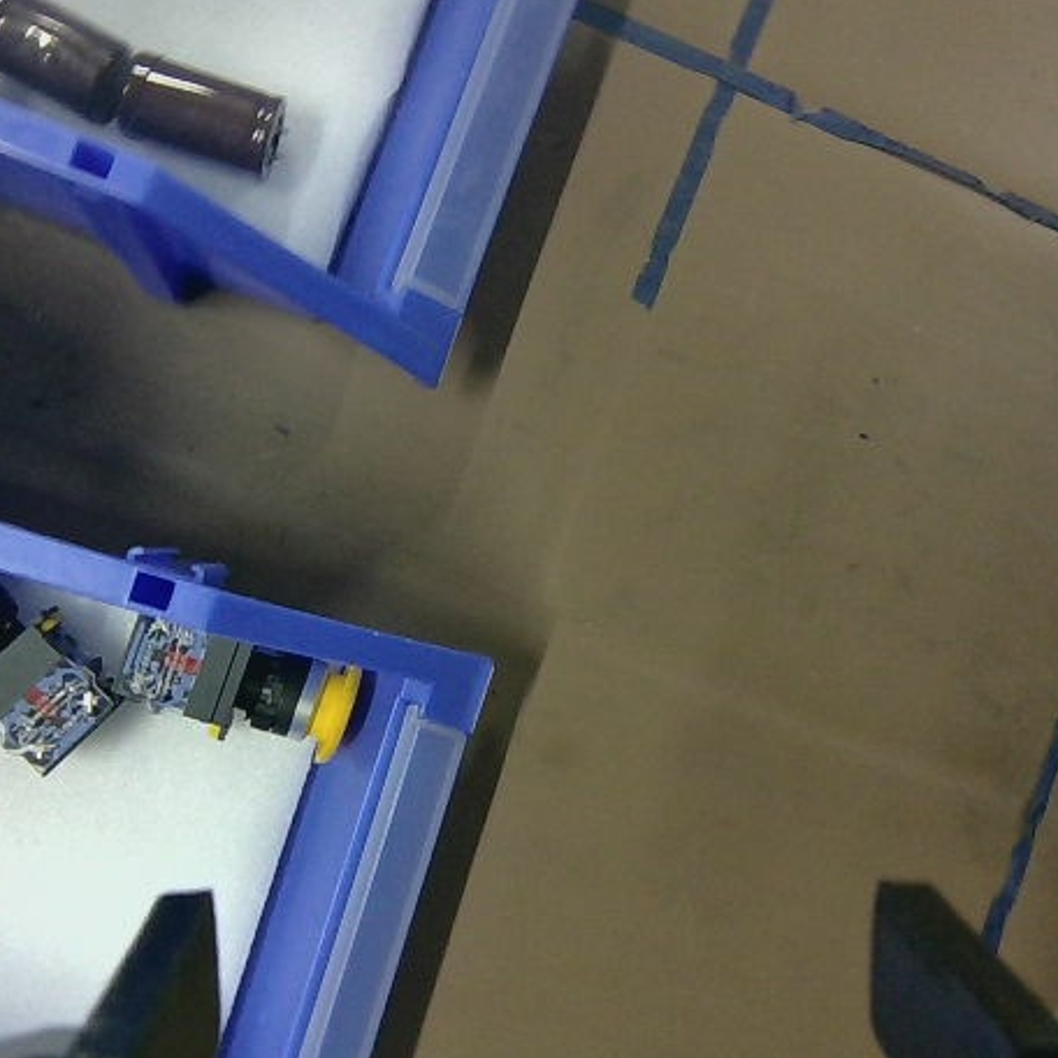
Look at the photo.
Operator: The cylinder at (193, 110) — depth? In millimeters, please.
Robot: Around 372 mm
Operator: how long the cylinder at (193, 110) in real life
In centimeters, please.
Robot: Around 5.4 cm
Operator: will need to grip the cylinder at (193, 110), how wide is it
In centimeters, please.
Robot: Around 2.7 cm
